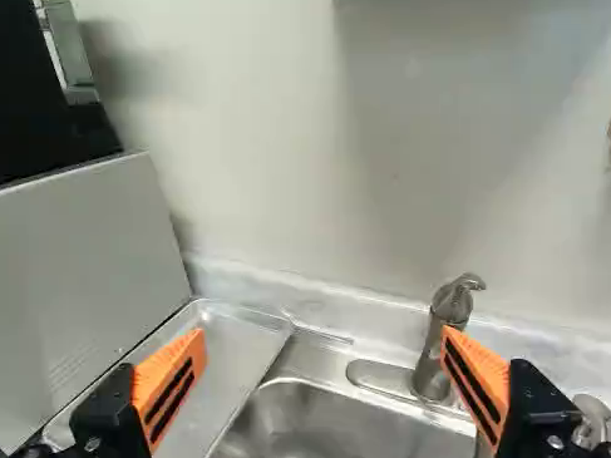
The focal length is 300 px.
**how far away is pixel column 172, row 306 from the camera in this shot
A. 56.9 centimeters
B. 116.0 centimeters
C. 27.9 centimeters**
A

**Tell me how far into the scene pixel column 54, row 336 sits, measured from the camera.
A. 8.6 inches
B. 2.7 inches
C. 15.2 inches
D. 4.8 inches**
C

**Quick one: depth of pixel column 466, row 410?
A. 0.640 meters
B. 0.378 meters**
B

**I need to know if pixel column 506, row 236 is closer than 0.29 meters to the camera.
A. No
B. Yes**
A

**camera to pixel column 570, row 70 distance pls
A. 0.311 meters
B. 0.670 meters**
A

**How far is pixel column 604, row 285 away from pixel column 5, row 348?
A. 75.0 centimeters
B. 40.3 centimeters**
A

